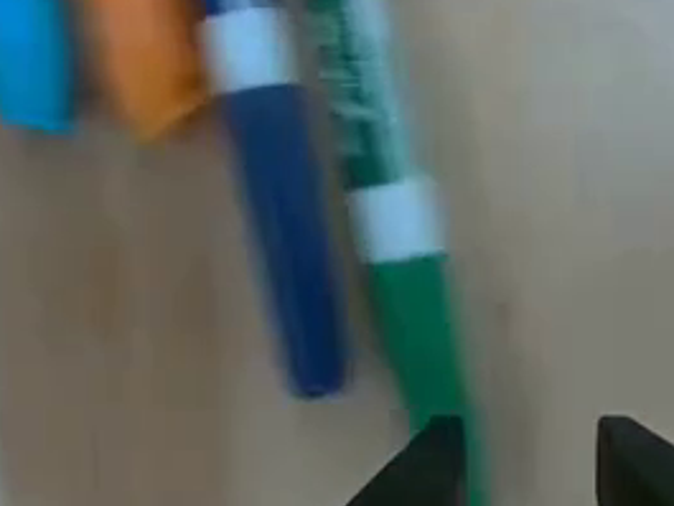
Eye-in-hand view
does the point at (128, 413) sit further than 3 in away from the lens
yes

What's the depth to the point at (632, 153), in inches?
about 5.0 in

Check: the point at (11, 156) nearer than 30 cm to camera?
yes

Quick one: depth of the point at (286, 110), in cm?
about 12.2 cm

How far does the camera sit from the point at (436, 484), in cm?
about 8.2 cm

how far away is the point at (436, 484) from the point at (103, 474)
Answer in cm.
about 7.8 cm

